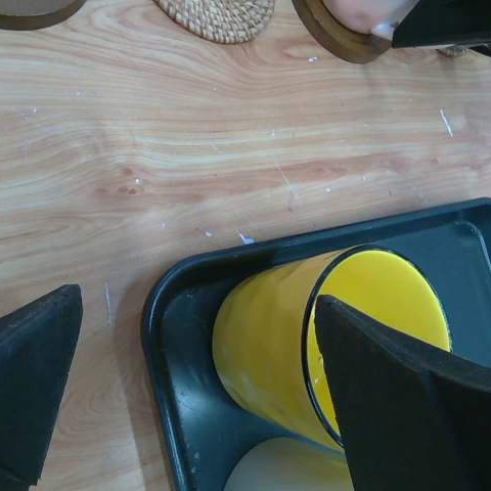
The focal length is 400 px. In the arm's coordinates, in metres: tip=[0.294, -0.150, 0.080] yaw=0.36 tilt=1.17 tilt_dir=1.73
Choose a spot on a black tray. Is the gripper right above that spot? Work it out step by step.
Black tray: at (167, 307)
Spot straight below the gripper: (155, 309)
Gap right in the image: about 0.013 m
Gap up in the image: about 0.005 m
Image right, in the arm's axes = (cos(yaw), sin(yaw)) = (cos(0.36), sin(0.36)) = (0.936, 0.352)
Image up, in the arm's axes = (-sin(yaw), cos(yaw)) = (-0.352, 0.936)
Move = gap right * image right + gap up * image up = 0.013 * (0.936, 0.352) + 0.005 * (-0.352, 0.936) = (0.010, 0.009) m
Target = tip + move = (0.294, -0.150) + (0.010, 0.009) = (0.304, -0.141) m
Distance to move = sqrt(0.010^2 + 0.009^2) = 0.013 m
Lined up (within 0.02 m)? 0.013 < 0.02, so yes
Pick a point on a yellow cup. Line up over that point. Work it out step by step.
Yellow cup: at (284, 339)
Spot straight below the gripper: (155, 309)
Gap right in the image: about 0.040 m
Gap up in the image: about -0.013 m
Image right, in the arm's axes = (cos(yaw), sin(yaw)) = (cos(0.36), sin(0.36)) = (0.936, 0.352)
Image up, in the arm's axes = (-sin(yaw), cos(yaw)) = (-0.352, 0.936)
Move = gap right * image right + gap up * image up = 0.040 * (0.936, 0.352) + (-0.013) * (-0.352, 0.936) = (0.042, 0.002) m
Target = tip + move = (0.294, -0.150) + (0.042, 0.002) = (0.336, -0.148) m
Distance to move = sqrt(0.042^2 + 0.002^2) = 0.042 m
Lined up to begin with (within 0.02 m)? 0.042 >= 0.02, so no
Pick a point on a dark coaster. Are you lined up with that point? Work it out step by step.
Dark coaster: at (338, 34)
Spot straight below the gripper: (155, 309)
Gap right in the image: about 0.135 m
Gap up in the image: about 0.217 m
Image right, in the arm's axes = (cos(yaw), sin(yaw)) = (cos(0.36), sin(0.36)) = (0.936, 0.352)
Image up, in the arm's axes = (-sin(yaw), cos(yaw)) = (-0.352, 0.936)
Move = gap right * image right + gap up * image up = 0.135 * (0.936, 0.352) + 0.217 * (-0.352, 0.936) = (0.050, 0.251) m
Target = tip + move = (0.294, -0.150) + (0.050, 0.251) = (0.344, 0.101) m
Distance to move = sqrt(0.050^2 + 0.251^2) = 0.256 m
Lined up (within 0.02 m)? 0.256 >= 0.02, so no
